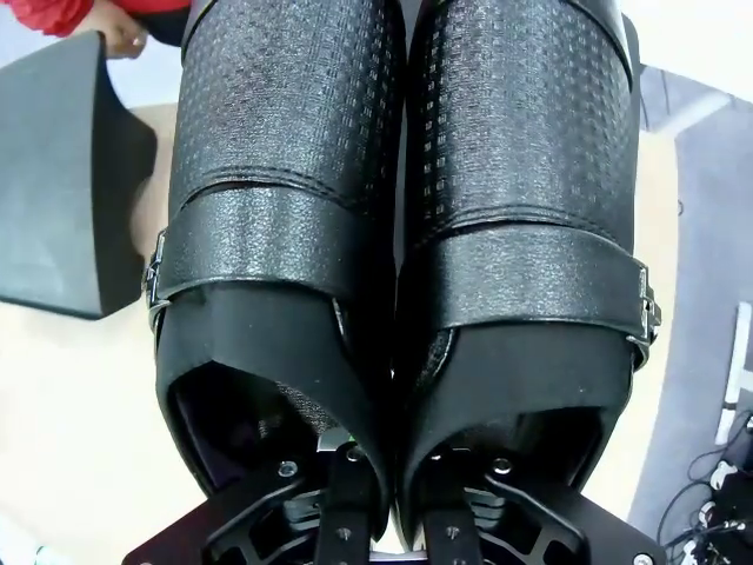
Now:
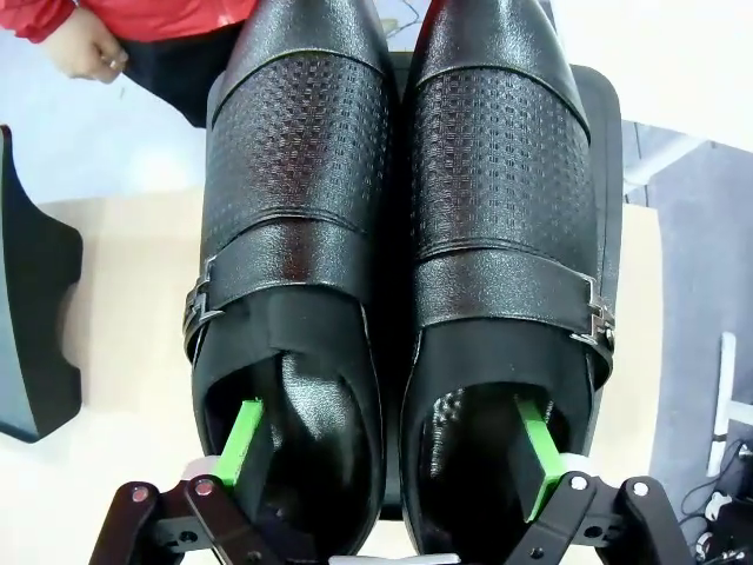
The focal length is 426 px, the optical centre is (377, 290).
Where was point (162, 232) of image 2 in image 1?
hidden
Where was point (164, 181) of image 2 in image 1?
hidden
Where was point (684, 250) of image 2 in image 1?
[705, 216]
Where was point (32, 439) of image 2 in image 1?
[95, 317]
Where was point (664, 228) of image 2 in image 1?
[687, 194]
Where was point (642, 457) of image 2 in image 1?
[659, 358]
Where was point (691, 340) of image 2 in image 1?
[707, 305]
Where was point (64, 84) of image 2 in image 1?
hidden
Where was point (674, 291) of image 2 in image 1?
[694, 255]
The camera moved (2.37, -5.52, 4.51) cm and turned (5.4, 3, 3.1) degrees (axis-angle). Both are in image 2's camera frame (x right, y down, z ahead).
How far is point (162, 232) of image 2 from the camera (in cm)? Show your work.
In image 1: hidden, so can't triangulate
Depth: about 31.5 cm
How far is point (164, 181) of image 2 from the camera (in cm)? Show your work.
In image 1: hidden, so can't triangulate
Depth: about 117.3 cm
